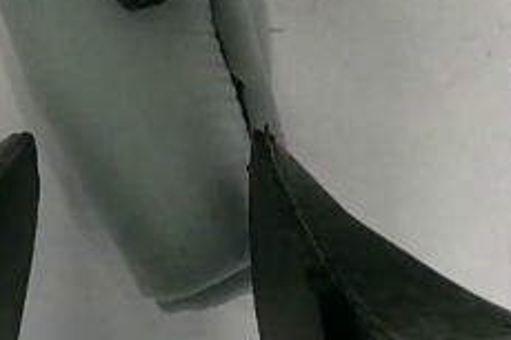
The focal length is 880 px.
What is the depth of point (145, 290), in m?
0.166
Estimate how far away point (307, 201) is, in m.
0.113
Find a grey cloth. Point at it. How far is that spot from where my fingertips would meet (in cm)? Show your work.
Where the fingertips would meet: at (140, 159), depth ≈ 14.9 cm
Grey cloth: at (132, 87), depth ≈ 16.1 cm
Forward = object depth − fingertip depth = 16.1 − 14.9 = 1.2 cm
Right of the fingertips ≈ -0.2 cm
Down from the fingertips ≈ -1.2 cm
Distance = √(forward² + right² + down²) = √(1.2² + (-0.2)² + (-1.2)²) = 1.7 cm
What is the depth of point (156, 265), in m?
0.162
